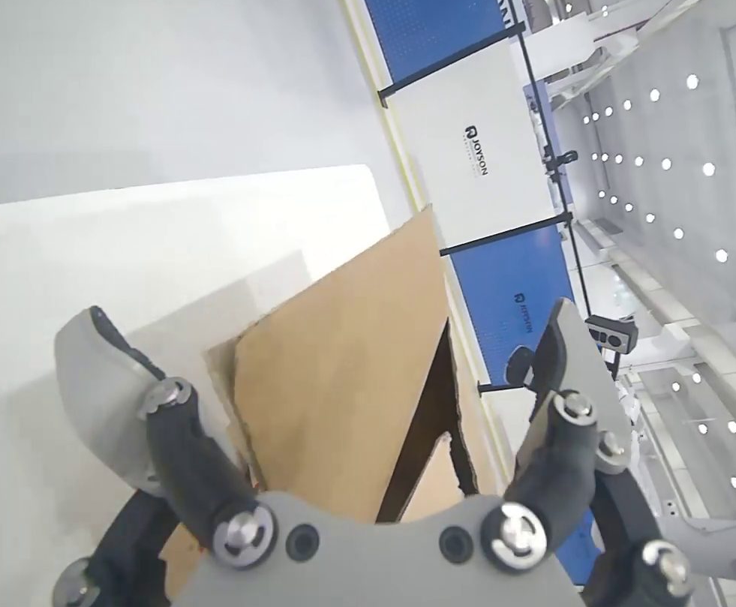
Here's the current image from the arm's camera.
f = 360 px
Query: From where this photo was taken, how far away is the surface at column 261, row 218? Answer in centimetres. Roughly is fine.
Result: 39 centimetres
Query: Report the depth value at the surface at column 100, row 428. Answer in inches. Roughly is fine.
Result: 3 inches
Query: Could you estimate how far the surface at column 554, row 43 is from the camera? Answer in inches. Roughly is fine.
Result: 188 inches
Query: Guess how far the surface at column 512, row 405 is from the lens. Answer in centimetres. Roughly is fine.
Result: 356 centimetres
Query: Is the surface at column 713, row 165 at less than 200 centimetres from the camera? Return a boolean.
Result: false
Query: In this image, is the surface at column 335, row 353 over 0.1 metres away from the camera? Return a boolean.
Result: true
